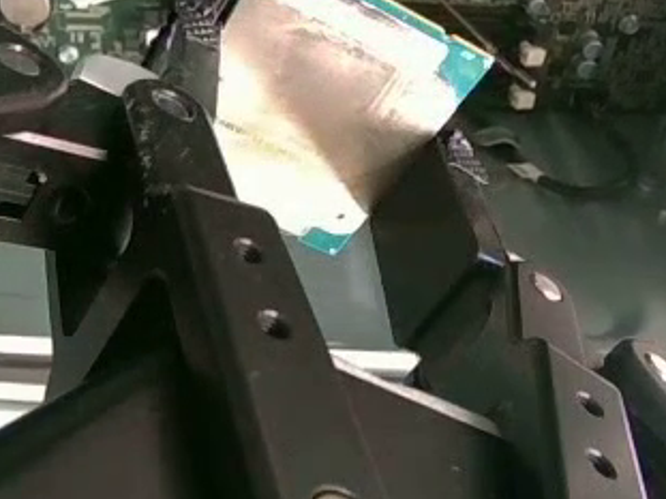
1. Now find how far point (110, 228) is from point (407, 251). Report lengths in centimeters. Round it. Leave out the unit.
5
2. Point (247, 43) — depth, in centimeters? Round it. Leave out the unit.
13
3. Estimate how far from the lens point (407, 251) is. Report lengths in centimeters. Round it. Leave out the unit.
14
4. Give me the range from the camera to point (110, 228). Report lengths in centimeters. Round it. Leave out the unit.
11
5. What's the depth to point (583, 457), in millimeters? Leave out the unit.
88
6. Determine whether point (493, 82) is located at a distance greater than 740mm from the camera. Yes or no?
No.
